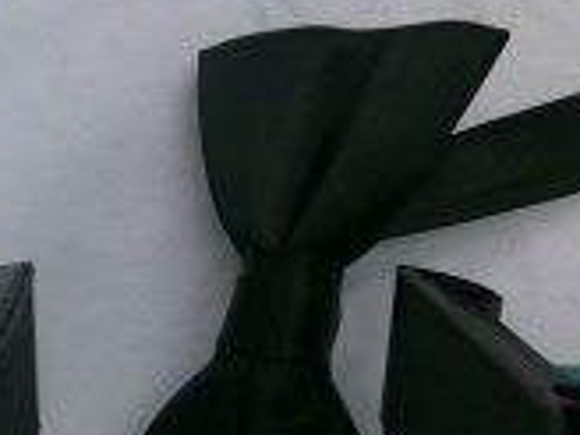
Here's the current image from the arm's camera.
(1) Looking at this photo, what's the depth of the surface at column 507, row 65, in mm?
Solution: Around 140 millimeters.
(2) Which one is closer to the lens, the surface at column 5, row 334 or the surface at column 288, row 15, in this image?
Solution: The surface at column 5, row 334 is nearer the lens.
(3) What's the depth of the surface at column 496, row 369 in this frame, in mm?
Solution: Somewhere near 78 millimeters.
(4) For this image, is the camera closer to the surface at column 468, row 387 or not, when compared with the surface at column 97, row 160? Reply YES or NO.
Solution: YES
(5) Give the depth of the surface at column 567, row 160 relative to the camera. Report lengths in mm.
Solution: Approximately 131 millimeters.
(6) For the log: distance between the surface at column 496, row 369 and the surface at column 507, row 65, in mm?
Solution: 75 millimeters
